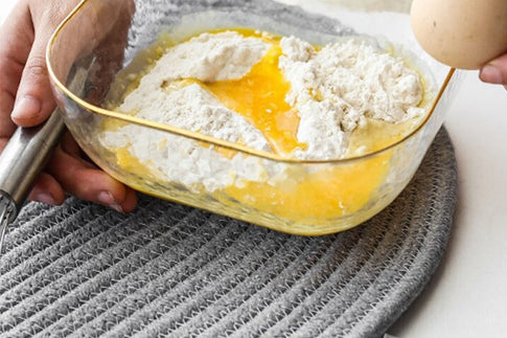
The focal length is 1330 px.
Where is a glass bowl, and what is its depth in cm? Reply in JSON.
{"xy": [248, 0], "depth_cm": 69.6}
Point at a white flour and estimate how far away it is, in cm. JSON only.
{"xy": [312, 91], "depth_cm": 61.0}
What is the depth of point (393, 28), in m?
0.676
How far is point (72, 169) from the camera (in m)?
0.604
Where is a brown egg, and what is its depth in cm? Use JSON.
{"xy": [477, 10], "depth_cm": 54.2}
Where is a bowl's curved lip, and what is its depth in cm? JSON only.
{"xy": [206, 137], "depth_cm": 53.0}
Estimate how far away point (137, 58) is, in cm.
65.0
